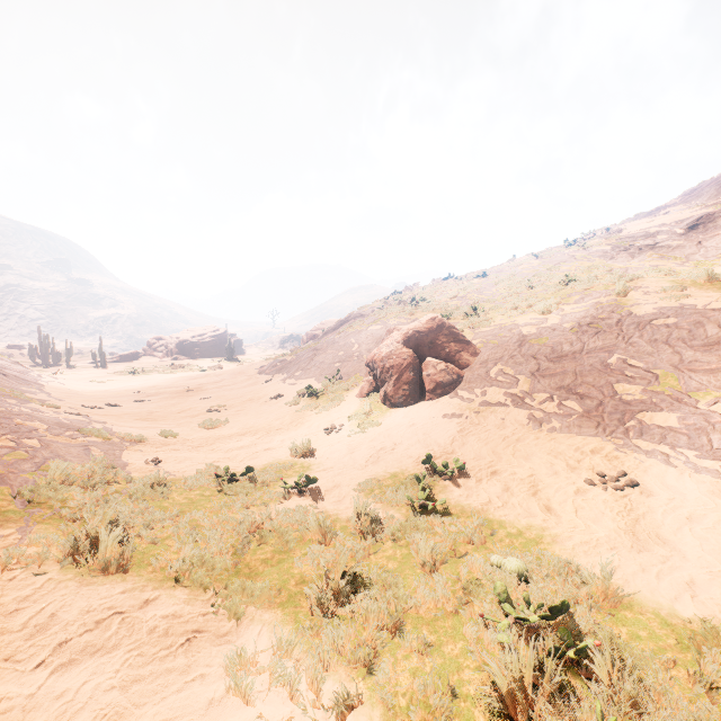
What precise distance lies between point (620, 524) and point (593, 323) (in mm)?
7259

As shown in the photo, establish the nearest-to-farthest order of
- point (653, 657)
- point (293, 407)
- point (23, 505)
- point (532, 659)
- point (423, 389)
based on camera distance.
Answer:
point (532, 659) < point (653, 657) < point (23, 505) < point (423, 389) < point (293, 407)

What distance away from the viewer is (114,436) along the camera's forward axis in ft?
30.2

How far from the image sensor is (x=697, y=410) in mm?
6938

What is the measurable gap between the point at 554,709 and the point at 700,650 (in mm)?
1626

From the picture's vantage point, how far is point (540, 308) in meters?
12.8

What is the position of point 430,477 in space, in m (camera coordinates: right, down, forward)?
(1.39, 2.30, 7.12)

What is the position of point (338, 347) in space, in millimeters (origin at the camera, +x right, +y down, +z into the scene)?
(-1177, -694, 19312)

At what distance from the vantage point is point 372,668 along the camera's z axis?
3.17 meters

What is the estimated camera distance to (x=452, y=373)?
37.4ft

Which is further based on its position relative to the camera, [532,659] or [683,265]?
[683,265]

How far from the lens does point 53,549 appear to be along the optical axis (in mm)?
4164

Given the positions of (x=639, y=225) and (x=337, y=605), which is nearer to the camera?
(x=337, y=605)

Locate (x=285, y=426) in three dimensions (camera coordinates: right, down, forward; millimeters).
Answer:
(-2473, 2175, 11898)

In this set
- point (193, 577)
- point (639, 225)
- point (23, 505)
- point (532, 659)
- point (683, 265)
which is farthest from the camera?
point (639, 225)

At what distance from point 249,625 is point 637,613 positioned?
399 cm

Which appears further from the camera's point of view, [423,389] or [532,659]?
[423,389]

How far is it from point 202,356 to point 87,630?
56.1m

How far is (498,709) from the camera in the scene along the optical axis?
2.85 m

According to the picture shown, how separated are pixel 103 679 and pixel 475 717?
295 cm

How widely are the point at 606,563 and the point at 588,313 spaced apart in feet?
30.8

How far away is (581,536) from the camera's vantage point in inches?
196

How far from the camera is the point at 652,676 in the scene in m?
3.08
